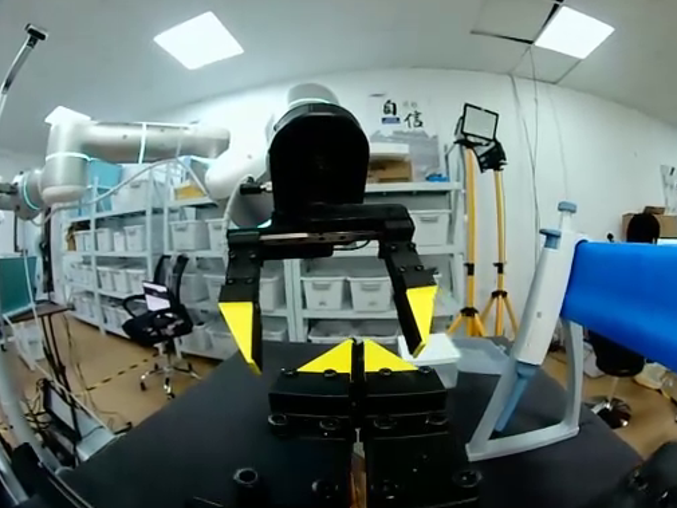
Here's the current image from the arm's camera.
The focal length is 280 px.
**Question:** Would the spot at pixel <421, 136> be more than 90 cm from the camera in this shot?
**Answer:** Yep

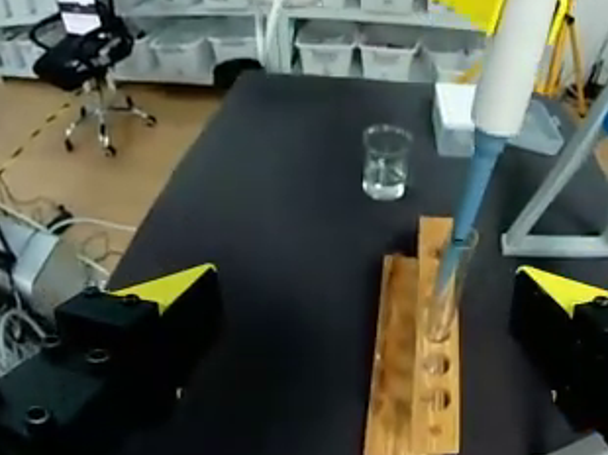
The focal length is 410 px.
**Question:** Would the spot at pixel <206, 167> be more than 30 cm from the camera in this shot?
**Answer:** Yep

